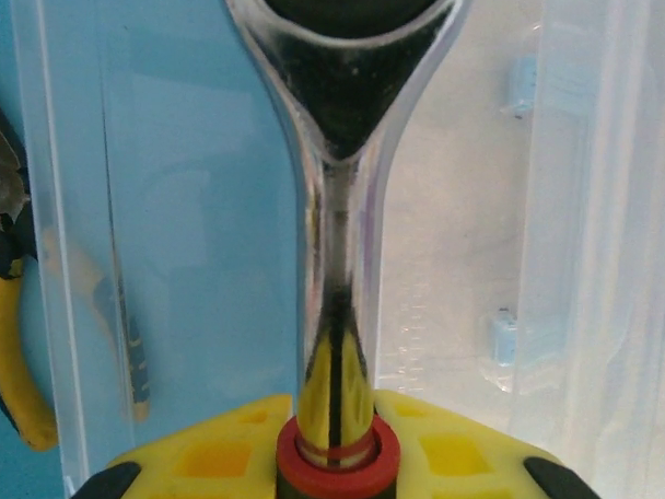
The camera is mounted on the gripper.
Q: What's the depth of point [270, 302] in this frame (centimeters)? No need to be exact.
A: 18 centimeters
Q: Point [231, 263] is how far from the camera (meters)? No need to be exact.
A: 0.18 meters
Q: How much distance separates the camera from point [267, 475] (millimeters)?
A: 63 millimeters
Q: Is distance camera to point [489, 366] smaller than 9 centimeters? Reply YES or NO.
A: NO
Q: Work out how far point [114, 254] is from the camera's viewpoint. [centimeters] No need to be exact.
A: 17 centimeters
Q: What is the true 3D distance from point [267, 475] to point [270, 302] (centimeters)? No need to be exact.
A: 12 centimeters
